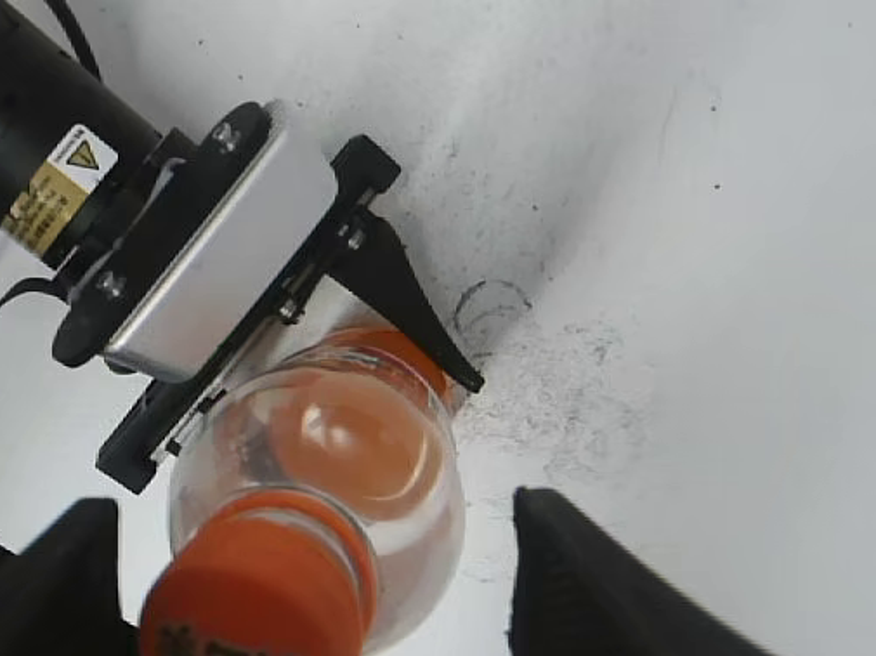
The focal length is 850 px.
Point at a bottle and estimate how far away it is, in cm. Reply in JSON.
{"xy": [318, 498], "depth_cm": 12.1}
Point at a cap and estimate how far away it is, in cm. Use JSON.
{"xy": [257, 616], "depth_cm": 10.3}
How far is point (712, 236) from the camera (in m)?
0.319
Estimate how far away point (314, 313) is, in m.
0.344
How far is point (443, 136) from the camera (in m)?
0.328
